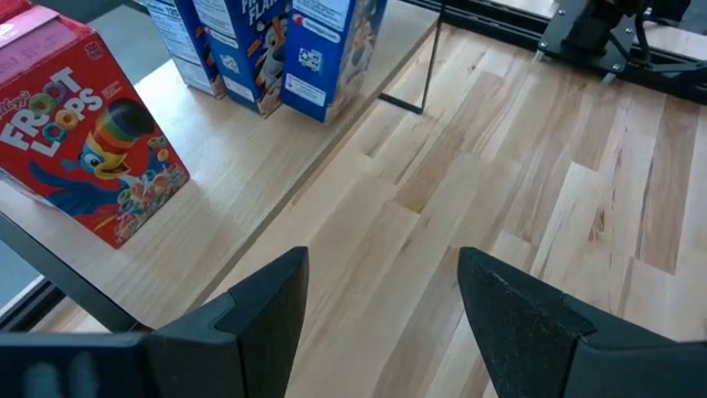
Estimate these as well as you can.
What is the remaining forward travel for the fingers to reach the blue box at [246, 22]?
Approximately 170 mm.

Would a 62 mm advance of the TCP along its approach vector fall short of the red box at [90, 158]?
Yep.

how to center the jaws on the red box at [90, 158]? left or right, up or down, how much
That's 158 mm left and 11 mm up.

